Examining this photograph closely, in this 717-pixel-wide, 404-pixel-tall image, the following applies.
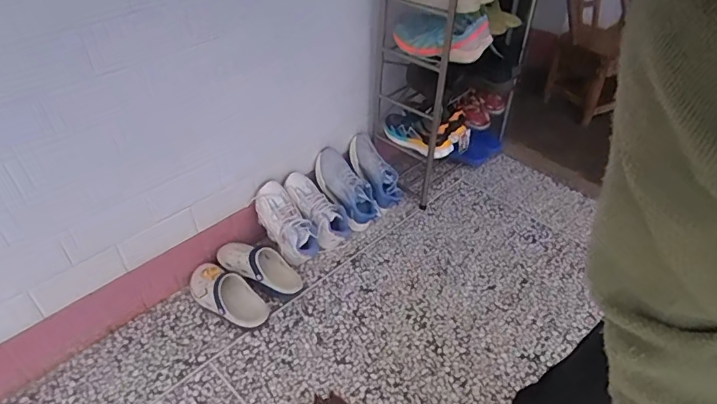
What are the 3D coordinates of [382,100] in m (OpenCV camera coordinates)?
(0.119, -0.495, 2.356)

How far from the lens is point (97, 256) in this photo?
1480 millimetres

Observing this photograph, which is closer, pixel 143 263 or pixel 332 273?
pixel 143 263

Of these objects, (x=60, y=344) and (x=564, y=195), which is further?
(x=564, y=195)

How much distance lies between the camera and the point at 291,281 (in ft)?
5.682

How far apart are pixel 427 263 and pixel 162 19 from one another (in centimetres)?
124.2

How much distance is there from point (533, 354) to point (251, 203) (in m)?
1.114

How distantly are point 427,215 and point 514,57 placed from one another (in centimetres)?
112.6

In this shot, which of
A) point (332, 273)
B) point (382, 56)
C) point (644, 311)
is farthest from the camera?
point (382, 56)

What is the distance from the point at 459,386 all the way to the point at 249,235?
93.8 centimetres

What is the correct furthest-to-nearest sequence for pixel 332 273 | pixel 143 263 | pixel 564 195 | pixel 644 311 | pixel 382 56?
pixel 564 195 > pixel 382 56 > pixel 332 273 > pixel 143 263 > pixel 644 311

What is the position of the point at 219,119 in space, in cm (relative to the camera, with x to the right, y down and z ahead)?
(-47.6, -28.3, 165.6)

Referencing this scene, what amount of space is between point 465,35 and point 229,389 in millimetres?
1599

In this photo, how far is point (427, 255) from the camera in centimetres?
193.4

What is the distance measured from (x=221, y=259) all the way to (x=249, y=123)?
0.500m

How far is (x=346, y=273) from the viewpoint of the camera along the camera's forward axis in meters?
1.813

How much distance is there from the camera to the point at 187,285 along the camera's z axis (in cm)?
175.4

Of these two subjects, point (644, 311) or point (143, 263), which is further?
point (143, 263)

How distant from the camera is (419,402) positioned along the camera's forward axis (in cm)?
135.4

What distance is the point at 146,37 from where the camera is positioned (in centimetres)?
142.4

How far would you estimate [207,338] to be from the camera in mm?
1554

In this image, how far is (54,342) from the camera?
1.507m

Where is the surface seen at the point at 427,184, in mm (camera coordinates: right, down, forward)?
(349, -89, 2435)
